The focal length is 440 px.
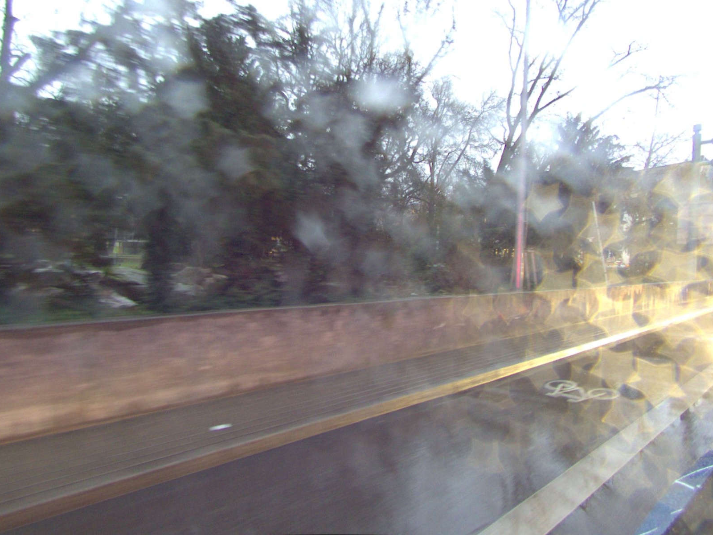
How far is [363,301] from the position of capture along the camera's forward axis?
7857 mm

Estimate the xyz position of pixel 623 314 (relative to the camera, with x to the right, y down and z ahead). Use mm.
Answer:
(7092, 1198, 12189)

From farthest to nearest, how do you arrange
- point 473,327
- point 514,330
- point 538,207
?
1. point 538,207
2. point 514,330
3. point 473,327

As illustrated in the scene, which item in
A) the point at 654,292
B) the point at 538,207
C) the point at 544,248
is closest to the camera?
the point at 654,292

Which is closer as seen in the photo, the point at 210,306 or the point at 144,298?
the point at 210,306

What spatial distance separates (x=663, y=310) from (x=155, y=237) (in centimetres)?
1384

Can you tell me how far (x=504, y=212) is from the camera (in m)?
17.4

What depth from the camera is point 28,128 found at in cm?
537

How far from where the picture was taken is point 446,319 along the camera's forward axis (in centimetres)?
689

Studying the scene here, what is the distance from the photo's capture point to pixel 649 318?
11578mm

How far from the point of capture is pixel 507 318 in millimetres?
8115

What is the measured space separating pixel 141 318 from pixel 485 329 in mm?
5513

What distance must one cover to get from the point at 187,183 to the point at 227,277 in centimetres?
154

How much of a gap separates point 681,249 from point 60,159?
29.5 m

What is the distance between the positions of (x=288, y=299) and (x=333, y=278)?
31.8 inches

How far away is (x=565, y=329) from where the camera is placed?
9341mm

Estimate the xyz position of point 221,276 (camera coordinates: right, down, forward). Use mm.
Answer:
(-2094, 130, 6744)

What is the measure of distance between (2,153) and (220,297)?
292cm

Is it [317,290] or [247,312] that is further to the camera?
[317,290]

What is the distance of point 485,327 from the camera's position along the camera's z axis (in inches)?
299

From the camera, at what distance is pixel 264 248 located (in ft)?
20.2

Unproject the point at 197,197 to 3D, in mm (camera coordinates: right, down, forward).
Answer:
(-2517, -1057, 6850)

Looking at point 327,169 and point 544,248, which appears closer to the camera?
point 327,169
